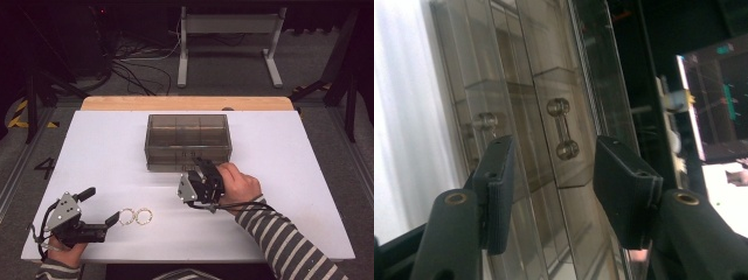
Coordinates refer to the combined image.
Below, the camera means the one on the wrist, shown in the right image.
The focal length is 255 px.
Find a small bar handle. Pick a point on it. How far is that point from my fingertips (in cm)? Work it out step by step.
Where the fingertips would meet: at (546, 154), depth ≈ 11.2 cm
Small bar handle: at (561, 127), depth ≈ 14.8 cm
Ahead = object depth − fingertip depth = 14.8 − 11.2 = 3.6 cm
Right of the fingertips ≈ 1.1 cm
Down from the fingertips ≈ -1.4 cm
Straight-line distance = √(ahead² + right² + down²) = √(3.6² + 1.1² + (-1.4)²) = 4.0 cm
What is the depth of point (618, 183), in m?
0.079
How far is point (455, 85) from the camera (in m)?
0.188
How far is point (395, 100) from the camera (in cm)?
15.6
